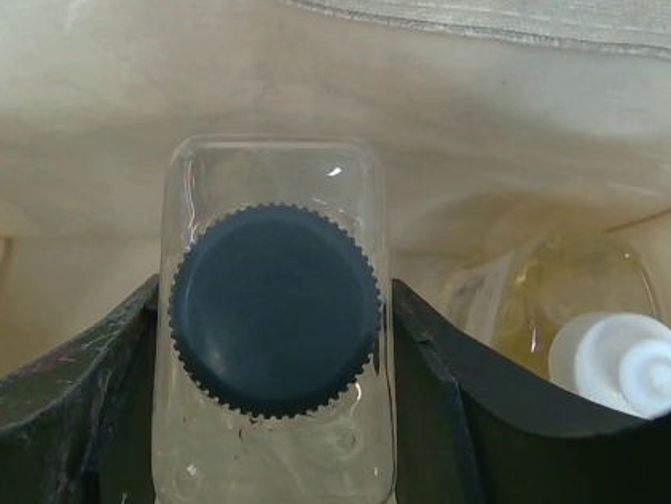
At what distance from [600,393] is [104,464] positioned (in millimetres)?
119

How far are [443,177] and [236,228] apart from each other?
124 millimetres

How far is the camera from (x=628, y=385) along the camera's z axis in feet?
0.515

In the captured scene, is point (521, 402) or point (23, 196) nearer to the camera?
point (521, 402)

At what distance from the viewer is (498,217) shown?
239 mm

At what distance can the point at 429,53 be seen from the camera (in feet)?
0.449

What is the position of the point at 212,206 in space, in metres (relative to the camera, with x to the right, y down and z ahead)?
(-0.026, -0.010, 0.129)

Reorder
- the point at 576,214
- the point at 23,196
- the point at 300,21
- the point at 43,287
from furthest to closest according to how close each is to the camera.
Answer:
the point at 43,287 → the point at 23,196 → the point at 576,214 → the point at 300,21

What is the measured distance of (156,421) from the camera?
121mm

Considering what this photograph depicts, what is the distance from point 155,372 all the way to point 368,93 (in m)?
0.088

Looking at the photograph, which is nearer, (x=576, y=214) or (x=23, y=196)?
(x=576, y=214)

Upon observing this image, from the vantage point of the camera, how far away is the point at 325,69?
0.504 feet

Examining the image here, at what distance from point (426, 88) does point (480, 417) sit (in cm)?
9.5

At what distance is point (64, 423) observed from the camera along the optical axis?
0.077 metres

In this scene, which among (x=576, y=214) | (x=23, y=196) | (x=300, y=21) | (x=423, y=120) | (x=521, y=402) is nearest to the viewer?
(x=521, y=402)

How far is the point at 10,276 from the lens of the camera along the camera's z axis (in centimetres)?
32.9

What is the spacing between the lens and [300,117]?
18.5cm

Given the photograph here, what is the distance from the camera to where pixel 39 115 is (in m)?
0.180

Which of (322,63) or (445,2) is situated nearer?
(445,2)

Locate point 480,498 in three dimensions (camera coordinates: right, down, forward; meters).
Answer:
(0.018, 0.030, 0.081)

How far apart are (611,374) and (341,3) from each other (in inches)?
4.26

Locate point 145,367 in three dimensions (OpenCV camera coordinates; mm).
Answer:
(-36, 22, 118)

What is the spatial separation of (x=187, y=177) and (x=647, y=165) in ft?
0.410
